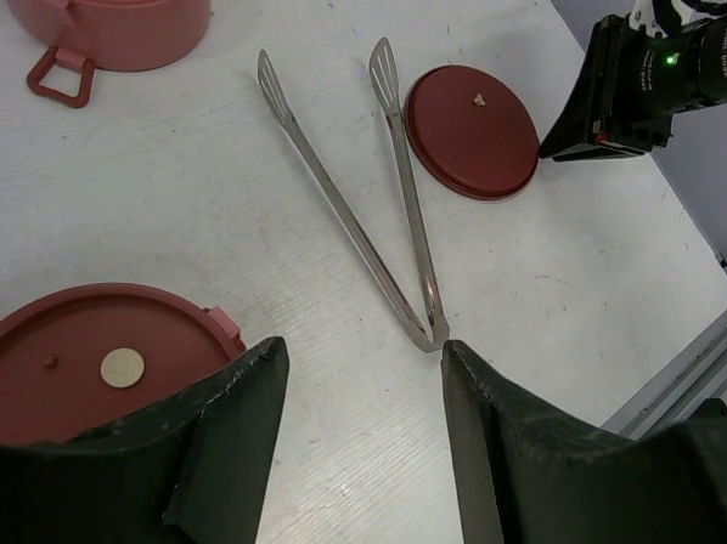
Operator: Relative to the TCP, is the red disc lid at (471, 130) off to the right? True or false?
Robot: true
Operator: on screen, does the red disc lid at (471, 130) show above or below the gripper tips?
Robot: above
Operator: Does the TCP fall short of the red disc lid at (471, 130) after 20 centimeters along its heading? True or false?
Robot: true
